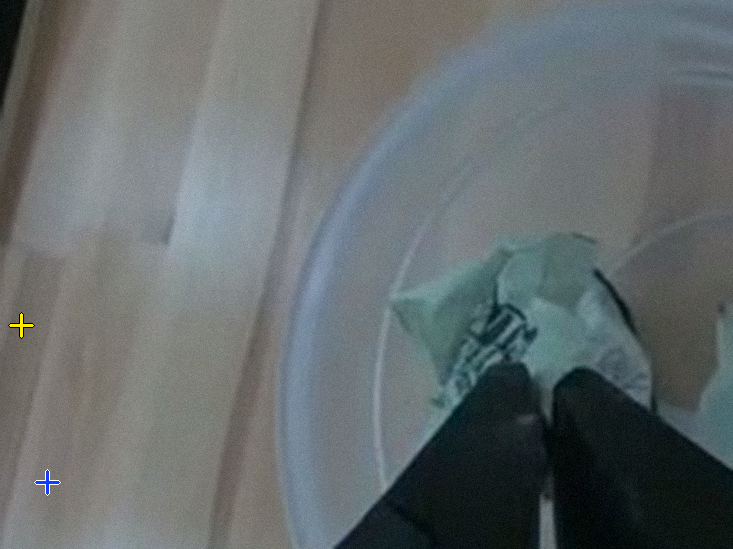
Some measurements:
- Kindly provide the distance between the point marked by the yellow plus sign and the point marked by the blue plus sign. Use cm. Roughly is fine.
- 5 cm
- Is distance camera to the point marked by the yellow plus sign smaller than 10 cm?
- no
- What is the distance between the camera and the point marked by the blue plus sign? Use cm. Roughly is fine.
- 30 cm
